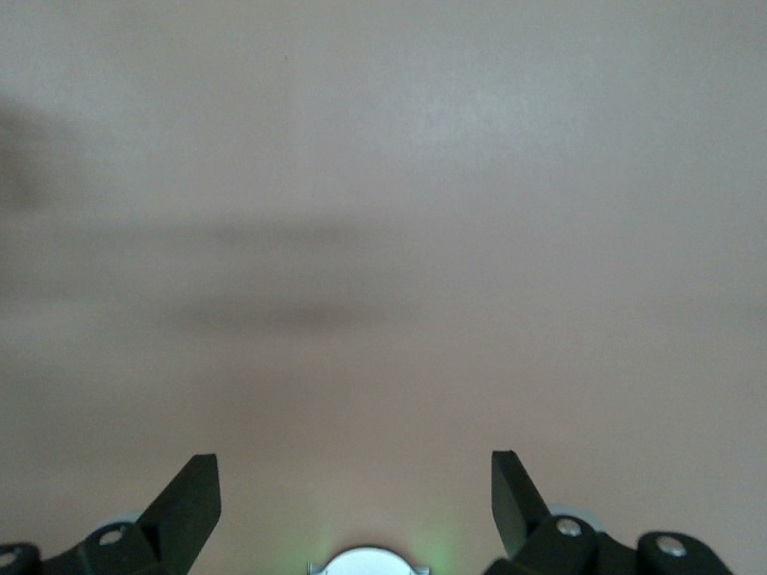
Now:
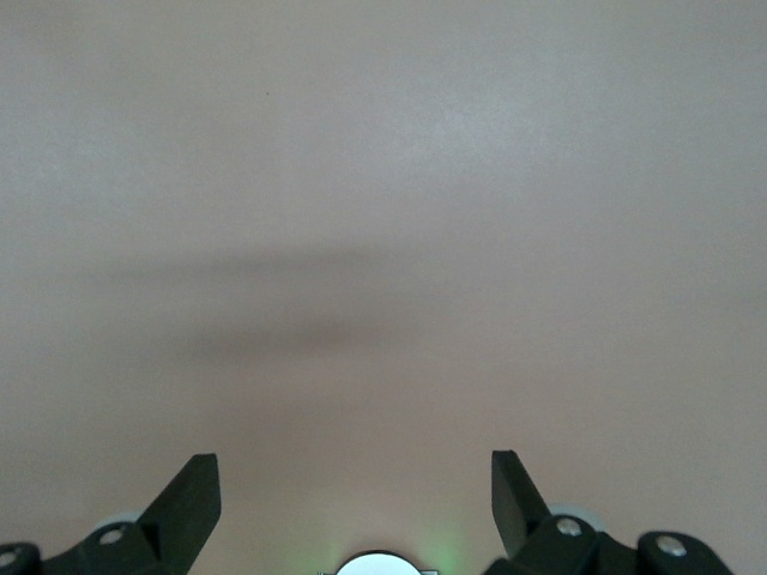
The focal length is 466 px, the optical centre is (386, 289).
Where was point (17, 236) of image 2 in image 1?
[2, 195]
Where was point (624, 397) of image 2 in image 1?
[636, 404]
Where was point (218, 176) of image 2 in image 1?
[226, 145]
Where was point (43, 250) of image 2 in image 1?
[31, 213]
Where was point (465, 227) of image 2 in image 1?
[488, 217]
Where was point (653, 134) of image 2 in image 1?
[696, 132]
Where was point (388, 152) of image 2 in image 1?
[413, 132]
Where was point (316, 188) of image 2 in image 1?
[332, 165]
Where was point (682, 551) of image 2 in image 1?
on the gripper
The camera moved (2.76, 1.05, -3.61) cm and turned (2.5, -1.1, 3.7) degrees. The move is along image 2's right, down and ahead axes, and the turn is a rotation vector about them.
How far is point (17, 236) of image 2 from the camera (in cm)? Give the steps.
Same point in image 1: (2, 195)
Lens distortion: small
Corrected for the turn = (2, 195) rotated by (-2.5, 1.1, -3.7) degrees = (15, 241)
Disparity in y = 241 - 236 = 5 px, too small to triangulate
Depth by eye ≈ 60.7 cm
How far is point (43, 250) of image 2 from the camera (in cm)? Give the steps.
Same point in image 1: (31, 213)
Lens distortion: small
Corrected for the turn = (31, 213) rotated by (-2.5, 1.1, -3.7) degrees = (43, 257)
Disparity in y = 257 - 250 = 7 px, too small to triangulate
Depth by eye ≈ 61.1 cm
